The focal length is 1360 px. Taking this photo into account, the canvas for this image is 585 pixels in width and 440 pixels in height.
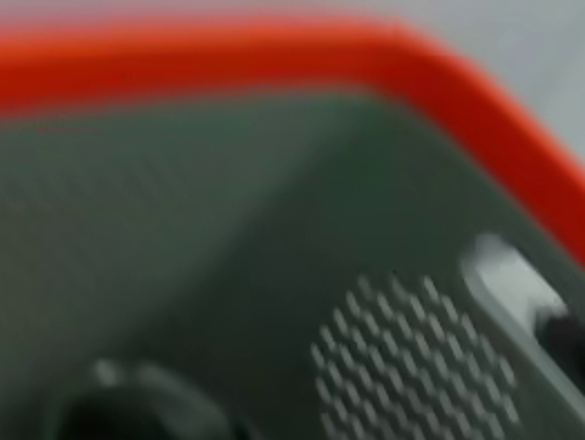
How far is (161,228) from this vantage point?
1.571ft

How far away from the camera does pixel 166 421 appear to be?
511 millimetres

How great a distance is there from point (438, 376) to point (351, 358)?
38mm

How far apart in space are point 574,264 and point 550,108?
0.712ft

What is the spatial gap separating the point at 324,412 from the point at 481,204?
4.59 inches

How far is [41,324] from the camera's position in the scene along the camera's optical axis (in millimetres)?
481

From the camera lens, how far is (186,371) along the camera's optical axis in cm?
55.5

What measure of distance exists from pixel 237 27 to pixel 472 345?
0.494 feet

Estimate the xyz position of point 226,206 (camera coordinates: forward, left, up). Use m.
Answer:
(0.493, 0.024, 0.005)

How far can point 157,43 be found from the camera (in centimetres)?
40.1

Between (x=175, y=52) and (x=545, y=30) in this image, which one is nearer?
(x=175, y=52)

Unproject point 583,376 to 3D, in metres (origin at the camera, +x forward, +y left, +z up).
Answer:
(0.495, -0.107, -0.057)

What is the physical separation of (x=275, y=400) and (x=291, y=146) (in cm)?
12.1

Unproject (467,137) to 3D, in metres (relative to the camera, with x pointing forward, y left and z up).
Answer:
(0.473, -0.061, 0.029)

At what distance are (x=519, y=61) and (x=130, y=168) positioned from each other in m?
0.228

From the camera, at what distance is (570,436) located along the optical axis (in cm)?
47.3

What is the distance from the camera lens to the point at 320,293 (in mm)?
524

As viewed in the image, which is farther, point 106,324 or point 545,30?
point 545,30

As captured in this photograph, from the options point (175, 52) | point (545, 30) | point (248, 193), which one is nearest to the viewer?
point (175, 52)

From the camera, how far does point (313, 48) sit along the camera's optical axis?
0.448m

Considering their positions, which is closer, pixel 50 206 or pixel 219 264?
pixel 50 206

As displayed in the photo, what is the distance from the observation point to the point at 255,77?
1.449 feet

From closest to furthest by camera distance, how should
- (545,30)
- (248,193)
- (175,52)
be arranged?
(175,52)
(248,193)
(545,30)
